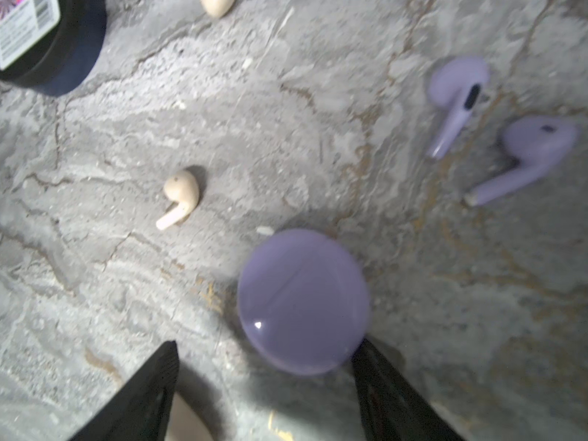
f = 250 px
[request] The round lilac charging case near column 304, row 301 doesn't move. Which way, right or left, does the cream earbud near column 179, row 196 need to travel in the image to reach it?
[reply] right
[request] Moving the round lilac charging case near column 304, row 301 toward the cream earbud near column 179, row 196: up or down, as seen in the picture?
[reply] up
